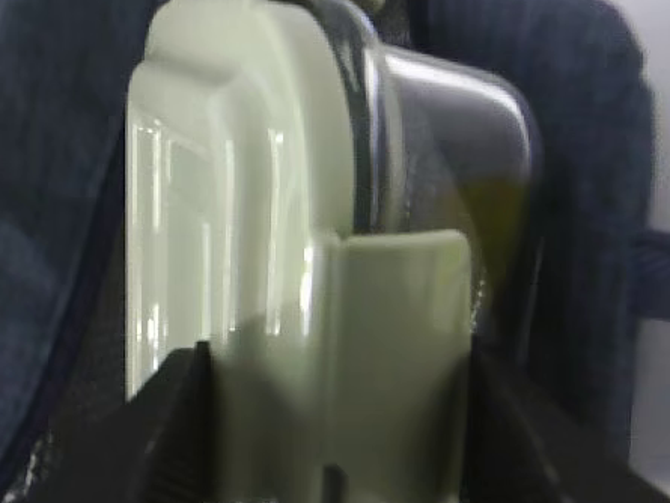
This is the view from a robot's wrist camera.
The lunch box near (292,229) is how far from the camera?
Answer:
0.098 metres.
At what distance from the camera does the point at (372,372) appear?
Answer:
0.099 metres.
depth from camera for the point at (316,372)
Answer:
0.097 metres.
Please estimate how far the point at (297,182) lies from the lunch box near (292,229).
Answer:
0.006 metres.
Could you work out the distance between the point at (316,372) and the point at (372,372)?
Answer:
0.008 metres.
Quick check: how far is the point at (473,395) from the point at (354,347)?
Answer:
0.019 metres.
